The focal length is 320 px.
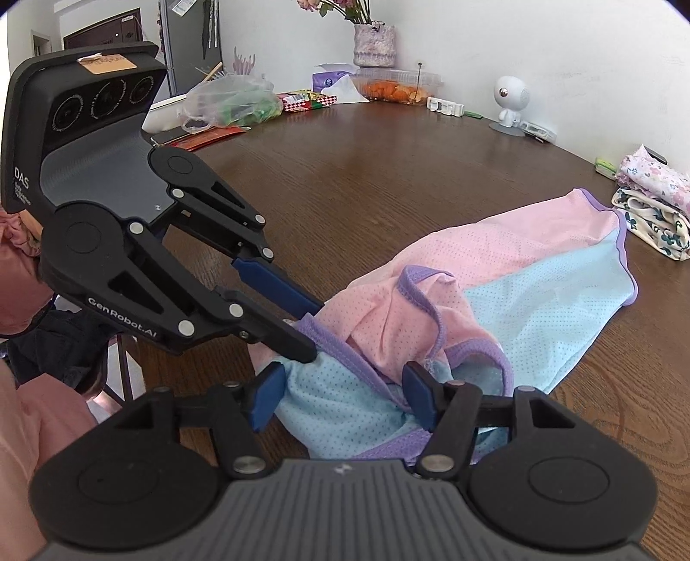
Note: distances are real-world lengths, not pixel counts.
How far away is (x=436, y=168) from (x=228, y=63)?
2.839 metres

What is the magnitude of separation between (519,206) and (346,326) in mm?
276

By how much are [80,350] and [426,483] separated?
2.315ft

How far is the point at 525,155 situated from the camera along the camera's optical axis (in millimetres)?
464

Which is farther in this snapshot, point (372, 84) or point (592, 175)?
point (372, 84)

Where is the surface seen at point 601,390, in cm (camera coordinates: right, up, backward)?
(16.5, -6.3, -15.2)

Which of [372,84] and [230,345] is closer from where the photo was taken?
[230,345]

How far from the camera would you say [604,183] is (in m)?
0.413

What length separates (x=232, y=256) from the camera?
7.06 inches

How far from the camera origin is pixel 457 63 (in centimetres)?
66.6

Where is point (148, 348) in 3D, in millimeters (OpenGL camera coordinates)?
(-134, -38, -188)

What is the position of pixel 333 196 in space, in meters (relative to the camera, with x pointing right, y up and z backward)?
(-0.012, 0.102, -0.331)

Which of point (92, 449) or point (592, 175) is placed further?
point (592, 175)

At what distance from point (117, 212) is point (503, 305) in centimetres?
23.0

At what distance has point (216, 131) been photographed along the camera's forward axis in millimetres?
572

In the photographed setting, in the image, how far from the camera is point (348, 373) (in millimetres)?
155

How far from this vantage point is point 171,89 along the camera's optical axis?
2.305 metres

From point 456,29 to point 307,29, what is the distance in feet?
3.030

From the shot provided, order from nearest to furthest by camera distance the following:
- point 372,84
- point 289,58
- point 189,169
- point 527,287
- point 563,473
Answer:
point 563,473 → point 189,169 → point 527,287 → point 372,84 → point 289,58

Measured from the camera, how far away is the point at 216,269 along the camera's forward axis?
24.8 centimetres

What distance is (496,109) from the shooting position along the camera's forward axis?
650mm

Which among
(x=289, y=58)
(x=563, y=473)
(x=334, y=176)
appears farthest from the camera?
(x=289, y=58)

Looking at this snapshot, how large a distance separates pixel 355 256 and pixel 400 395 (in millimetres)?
133
